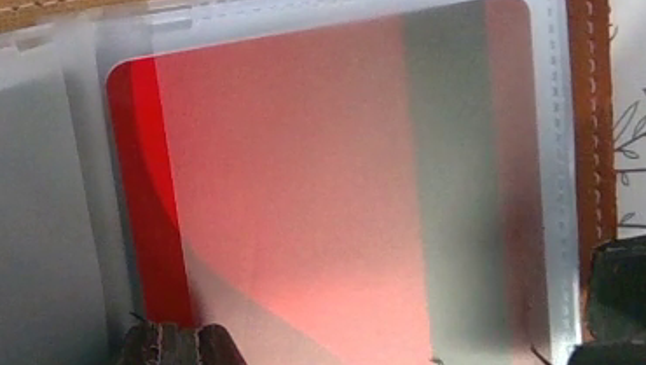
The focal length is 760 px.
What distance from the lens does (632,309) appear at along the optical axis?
0.400 feet

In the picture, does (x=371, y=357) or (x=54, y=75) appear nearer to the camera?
(x=54, y=75)

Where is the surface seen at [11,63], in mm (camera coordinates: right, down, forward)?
(-33, -12, 75)

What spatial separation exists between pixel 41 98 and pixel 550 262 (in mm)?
72

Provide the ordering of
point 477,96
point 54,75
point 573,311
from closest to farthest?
1. point 54,75
2. point 477,96
3. point 573,311

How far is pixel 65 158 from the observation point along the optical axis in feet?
0.268

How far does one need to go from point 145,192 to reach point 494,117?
0.148ft

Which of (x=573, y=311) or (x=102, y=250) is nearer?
(x=102, y=250)

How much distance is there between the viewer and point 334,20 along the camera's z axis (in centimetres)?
9.0

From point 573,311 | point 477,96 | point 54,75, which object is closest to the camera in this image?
point 54,75

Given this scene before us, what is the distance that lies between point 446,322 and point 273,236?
0.090 feet

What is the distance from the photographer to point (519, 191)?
0.106m

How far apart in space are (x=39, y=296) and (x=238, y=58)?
0.035 m

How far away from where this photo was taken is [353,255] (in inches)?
3.98

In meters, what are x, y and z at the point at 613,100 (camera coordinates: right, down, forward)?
(0.046, -0.014, 0.134)

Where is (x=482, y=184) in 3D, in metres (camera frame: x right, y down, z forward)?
(0.020, 0.000, 0.104)

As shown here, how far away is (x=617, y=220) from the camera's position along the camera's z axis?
140mm

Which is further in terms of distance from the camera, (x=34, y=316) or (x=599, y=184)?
(x=599, y=184)

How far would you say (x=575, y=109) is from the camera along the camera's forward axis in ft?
0.395

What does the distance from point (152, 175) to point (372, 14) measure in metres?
0.033

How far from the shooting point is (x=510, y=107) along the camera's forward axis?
102 millimetres

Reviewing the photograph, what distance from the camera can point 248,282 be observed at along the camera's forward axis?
0.321ft
